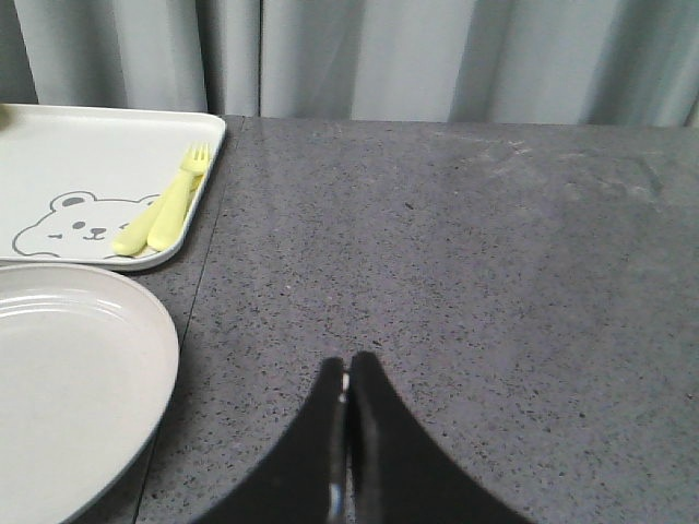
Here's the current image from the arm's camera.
depth reading for the point at column 220, row 169	526 mm
the point at column 684, row 299 depth from viewpoint	406 mm
depth at the point at column 392, row 243	444 mm
the point at column 102, row 414 depth value	296 mm
the point at column 573, row 16 distance from lens	606 mm
estimated depth of the point at column 440, row 289	399 mm
the point at column 638, row 473 range from camera	287 mm
